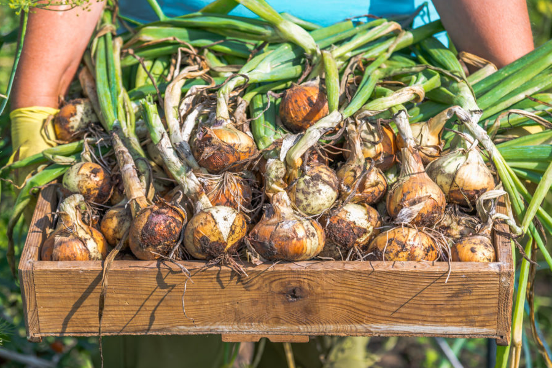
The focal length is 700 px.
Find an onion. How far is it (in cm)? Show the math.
Pixel: (414, 185)
Edge pixels: (399, 112), (422, 224)
Size in pixels = sqrt((422 - 399)^2 + (224 - 112)^2) = 114 px
True size: about 11.5 cm
Depth = focal length * true size / size in pixels = 700 * 11.5 / 114 = 70.6 cm
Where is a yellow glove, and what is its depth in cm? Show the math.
Pixel: (30, 136)
Edge pixels: (16, 184), (38, 106)
Size in pixels = sqrt((38 - 16)^2 + (184 - 106)^2) = 81 px
True size: about 9.5 cm
Depth = focal length * true size / size in pixels = 700 * 9.5 / 81 = 82.1 cm
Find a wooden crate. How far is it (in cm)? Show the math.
Pixel: (264, 297)
Edge pixels: (23, 289), (509, 300)
Size in pixels = sqrt((509 - 23)^2 + (300 - 289)^2) = 486 px
True size: about 47.7 cm
Depth = focal length * true size / size in pixels = 700 * 47.7 / 486 = 68.7 cm
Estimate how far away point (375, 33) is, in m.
0.830
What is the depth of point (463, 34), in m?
0.838
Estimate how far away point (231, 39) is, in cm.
86.4
